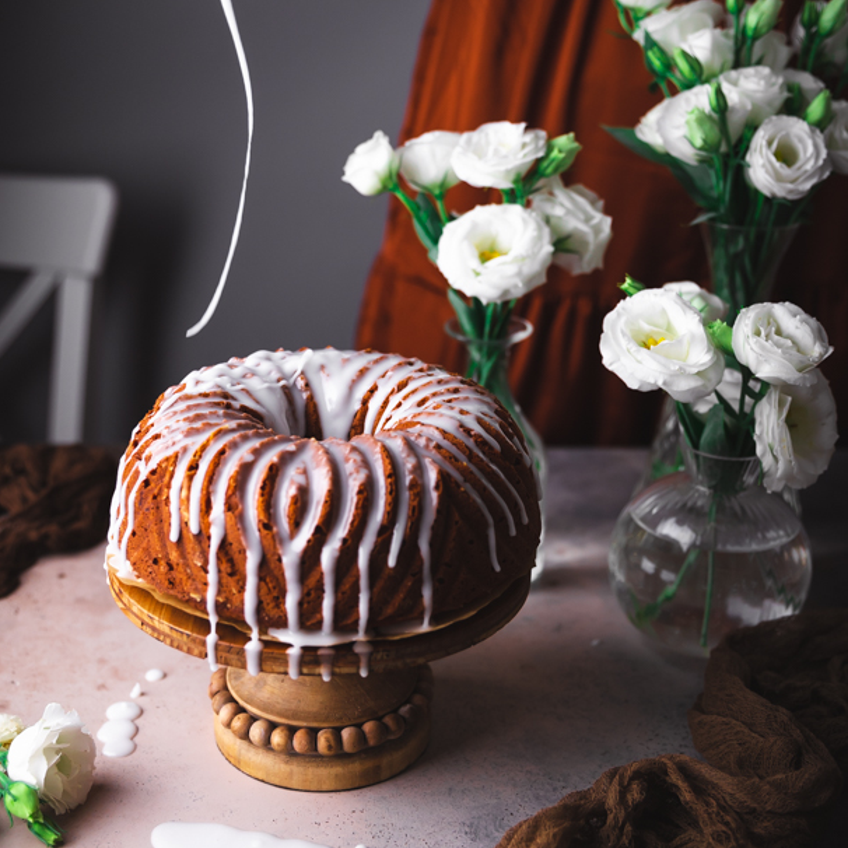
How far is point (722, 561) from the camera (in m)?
1.058
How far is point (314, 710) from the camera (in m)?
0.921
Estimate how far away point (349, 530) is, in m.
0.829
